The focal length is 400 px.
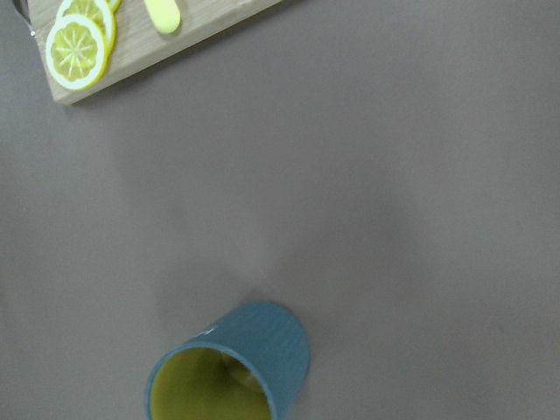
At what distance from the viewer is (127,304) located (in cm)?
35.7

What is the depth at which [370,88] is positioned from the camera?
0.943 feet

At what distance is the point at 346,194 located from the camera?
297mm

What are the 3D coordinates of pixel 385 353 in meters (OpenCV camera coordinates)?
(0.076, 0.106, 0.296)

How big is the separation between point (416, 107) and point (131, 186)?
238 millimetres

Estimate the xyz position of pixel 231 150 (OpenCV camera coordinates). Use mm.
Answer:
(-39, -46, 320)

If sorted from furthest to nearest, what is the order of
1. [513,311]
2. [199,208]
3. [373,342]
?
[199,208] → [373,342] → [513,311]

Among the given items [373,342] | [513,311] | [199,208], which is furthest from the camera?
[199,208]

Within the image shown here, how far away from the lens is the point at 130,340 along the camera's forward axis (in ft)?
1.175

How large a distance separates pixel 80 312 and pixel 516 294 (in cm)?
35.9

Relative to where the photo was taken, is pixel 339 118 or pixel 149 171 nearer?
pixel 339 118

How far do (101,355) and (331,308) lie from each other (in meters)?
0.218

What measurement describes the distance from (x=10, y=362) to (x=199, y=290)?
22.8 cm

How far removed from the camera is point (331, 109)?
29.6 cm

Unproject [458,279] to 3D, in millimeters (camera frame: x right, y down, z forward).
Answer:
(122, 49, 279)

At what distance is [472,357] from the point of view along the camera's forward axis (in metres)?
0.279

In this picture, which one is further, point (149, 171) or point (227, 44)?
point (149, 171)

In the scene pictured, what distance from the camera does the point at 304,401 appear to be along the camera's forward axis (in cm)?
31.6

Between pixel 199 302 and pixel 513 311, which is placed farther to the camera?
pixel 199 302

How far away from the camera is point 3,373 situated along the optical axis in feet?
1.326

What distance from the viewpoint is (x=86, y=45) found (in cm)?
32.2

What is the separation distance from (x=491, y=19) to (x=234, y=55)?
0.181 metres

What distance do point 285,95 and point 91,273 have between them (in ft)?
0.769
